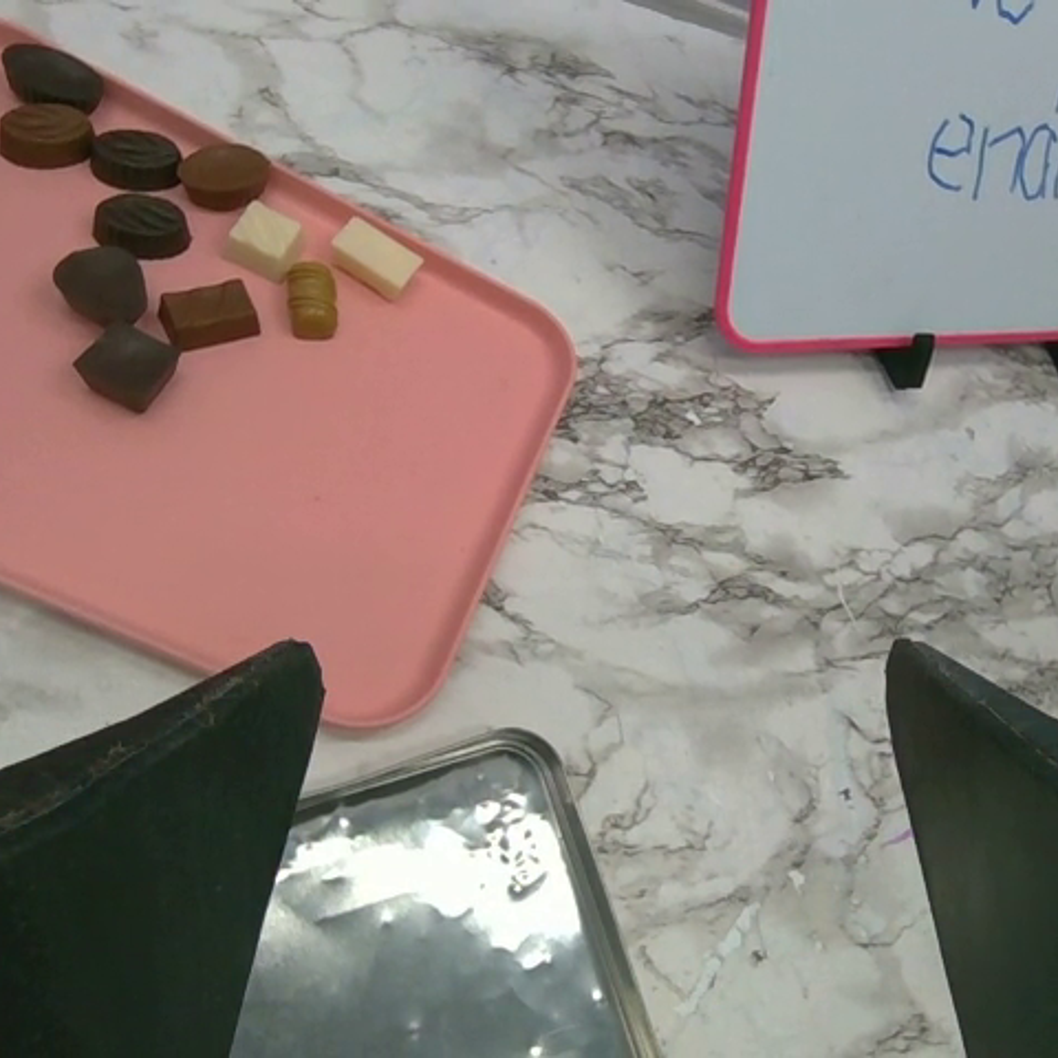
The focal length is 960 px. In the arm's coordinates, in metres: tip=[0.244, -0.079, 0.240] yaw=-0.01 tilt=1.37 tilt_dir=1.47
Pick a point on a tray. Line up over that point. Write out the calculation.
Tray: at (270, 512)
Spot straight below the gripper: (374, 869)
Error right in the picture ≈ -0.056 m
Error up in the picture ≈ 0.130 m
Picture right, in the arm's axes = (cos(yaw), sin(yaw)) = (cos(-0.01), sin(-0.01)) = (1.000, -0.010)
Picture up, in the arm's axes = (-sin(yaw), cos(yaw)) = (0.010, 1.000)
Move = error right × picture right + error up × picture up = -0.056 × (1.000, -0.010) + 0.130 × (0.010, 1.000) = (-0.055, 0.131) m
Goal = tip + move = (0.244, -0.079) + (-0.055, 0.131) = (0.189, 0.052) m
Distance to move = √((-0.055)² + 0.131²) = 0.142 m
Lined up before moving (within 0.02 m)? 0.142 ≥ 0.02, so no
